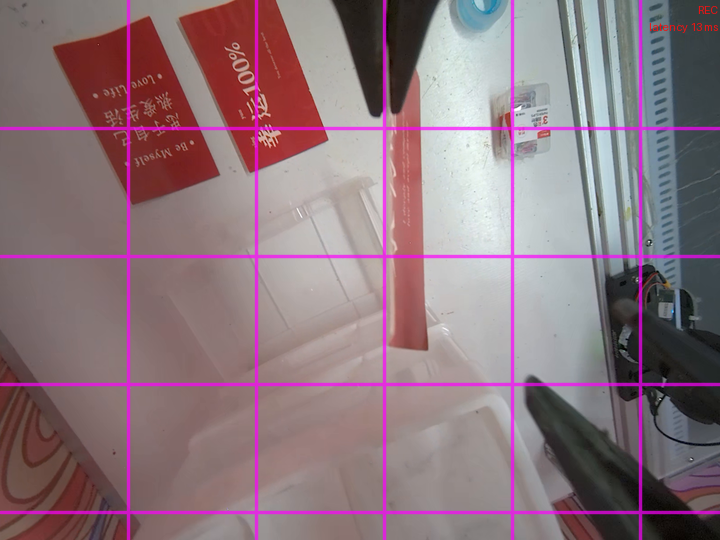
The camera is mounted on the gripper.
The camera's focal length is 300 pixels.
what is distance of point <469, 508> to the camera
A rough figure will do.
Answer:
21 cm
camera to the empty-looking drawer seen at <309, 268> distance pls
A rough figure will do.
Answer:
37 cm
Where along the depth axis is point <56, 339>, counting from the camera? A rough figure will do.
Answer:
38 cm
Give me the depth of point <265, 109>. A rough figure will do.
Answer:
33 cm
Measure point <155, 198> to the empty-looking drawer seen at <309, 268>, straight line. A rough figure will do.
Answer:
18 cm
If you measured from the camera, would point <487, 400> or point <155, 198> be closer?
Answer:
point <487, 400>
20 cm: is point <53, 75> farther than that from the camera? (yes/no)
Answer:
yes
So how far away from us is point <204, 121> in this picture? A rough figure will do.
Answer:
33 cm
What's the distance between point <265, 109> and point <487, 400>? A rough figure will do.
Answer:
33 cm
